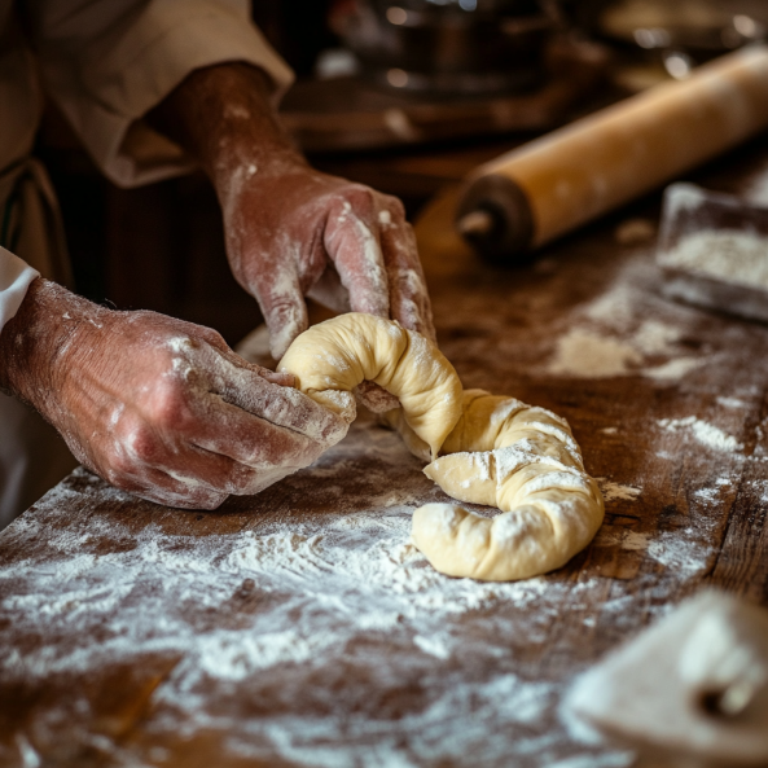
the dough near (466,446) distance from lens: 73.3 cm.
